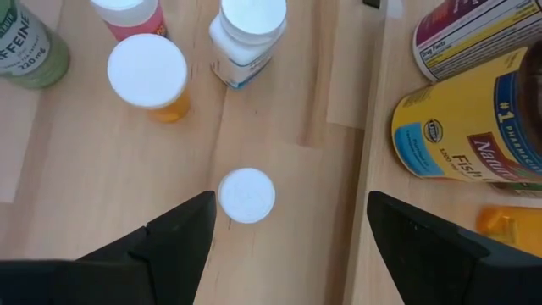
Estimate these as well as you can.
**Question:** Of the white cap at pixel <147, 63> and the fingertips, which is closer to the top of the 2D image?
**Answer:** the white cap at pixel <147, 63>

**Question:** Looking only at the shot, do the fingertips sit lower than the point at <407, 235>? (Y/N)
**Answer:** N

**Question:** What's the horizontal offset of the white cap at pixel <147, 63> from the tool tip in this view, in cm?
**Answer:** 8.2 cm left

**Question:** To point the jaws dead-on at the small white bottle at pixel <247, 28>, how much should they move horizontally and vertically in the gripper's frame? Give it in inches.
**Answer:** 0.9 in left / 2.7 in up

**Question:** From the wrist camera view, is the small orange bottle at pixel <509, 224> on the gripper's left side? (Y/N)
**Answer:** N

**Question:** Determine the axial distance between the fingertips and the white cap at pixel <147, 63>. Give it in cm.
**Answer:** 7.3 cm

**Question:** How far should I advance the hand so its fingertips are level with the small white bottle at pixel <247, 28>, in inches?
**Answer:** 3.2 in

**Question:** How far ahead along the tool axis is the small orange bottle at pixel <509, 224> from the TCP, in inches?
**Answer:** 3.1 in

